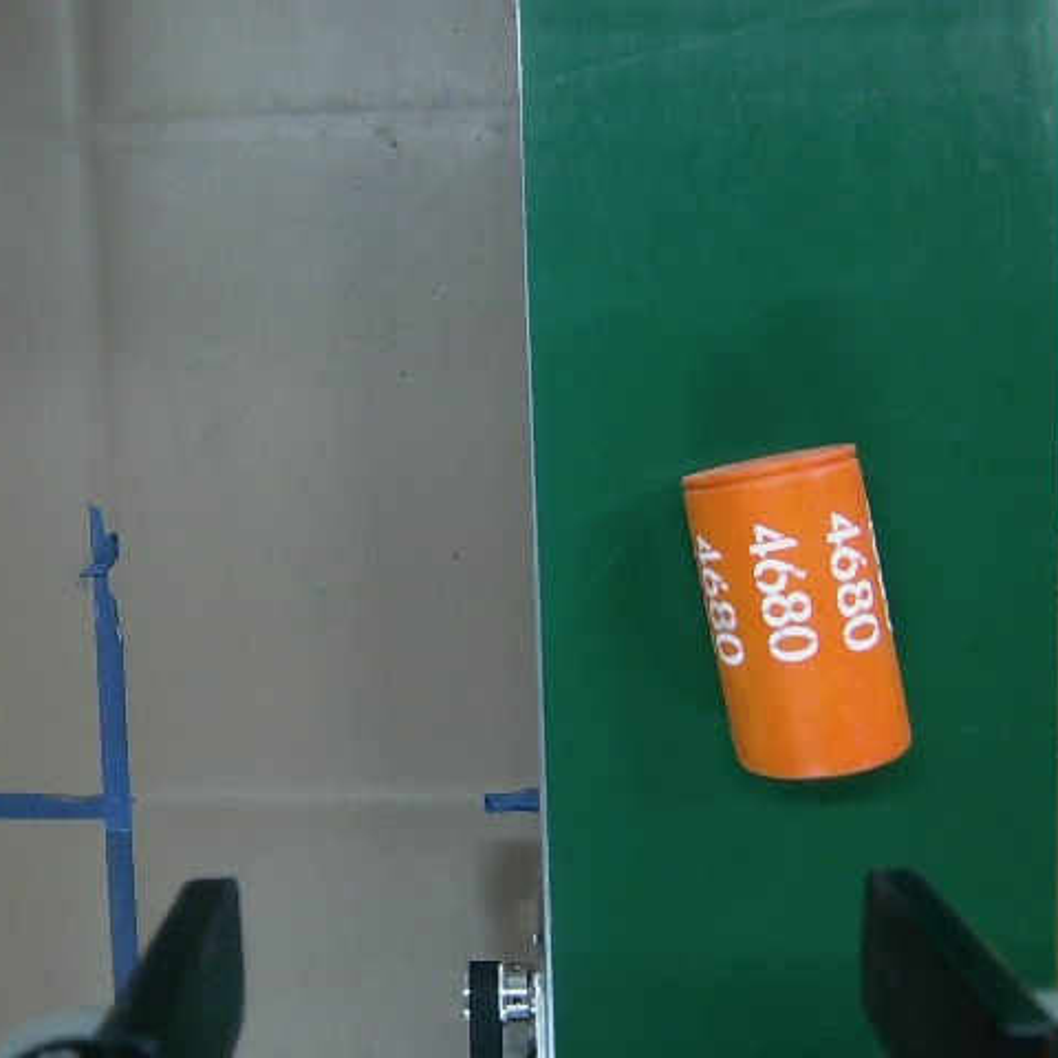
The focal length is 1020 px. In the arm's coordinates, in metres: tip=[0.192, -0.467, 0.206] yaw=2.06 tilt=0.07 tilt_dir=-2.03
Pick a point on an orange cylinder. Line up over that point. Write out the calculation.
Orange cylinder: pixel (783, 527)
Where the gripper would land: (536, 716)
Error right in the picture ≈ 0.064 m
Error up in the picture ≈ 0.054 m
Picture right, in the arm's axes = (cos(yaw), sin(yaw)) = (cos(2.06), sin(2.06)) = (-0.470, 0.883)
Picture up, in the arm's axes = (-sin(yaw), cos(yaw)) = (-0.883, -0.470)
Move = error right × picture right + error up × picture up = 0.064 × (-0.470, 0.883) + 0.054 × (-0.883, -0.470) = (-0.078, 0.031) m
Goal = tip + move = (0.192, -0.467) + (-0.078, 0.031) = (0.114, -0.436) m
Distance to move = √((-0.078)² + 0.031²) = 0.084 m
Lined up to begin with (within 0.02 m)? 0.084 ≥ 0.02, so no
